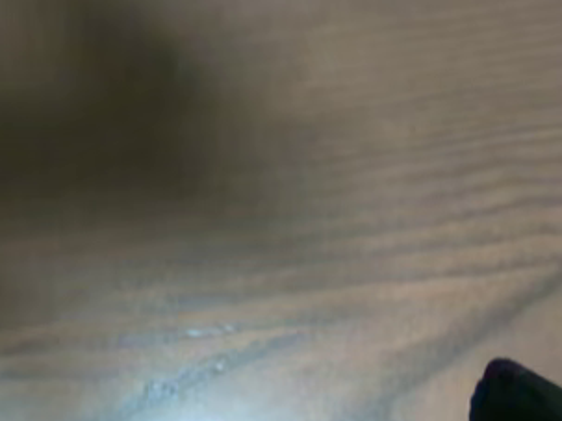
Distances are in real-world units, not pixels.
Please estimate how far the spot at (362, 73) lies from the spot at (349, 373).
Taking depth into account, the spot at (362, 73) and the spot at (349, 373) are 11 cm apart.

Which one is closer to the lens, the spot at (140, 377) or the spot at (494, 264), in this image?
Between the spot at (140, 377) and the spot at (494, 264), the one more in the foreground is the spot at (140, 377).

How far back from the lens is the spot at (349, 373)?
Looking through the camera, the spot at (349, 373) is about 21 cm away.

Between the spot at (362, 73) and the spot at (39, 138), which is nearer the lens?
Of the two, the spot at (39, 138) and the spot at (362, 73), the one nearest the camera is the spot at (39, 138).

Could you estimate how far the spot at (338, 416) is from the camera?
The z-distance from the camera to the spot at (338, 416) is 21 cm.

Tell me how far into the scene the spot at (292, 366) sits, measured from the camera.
Seen from the camera, the spot at (292, 366) lies at a depth of 21 cm.

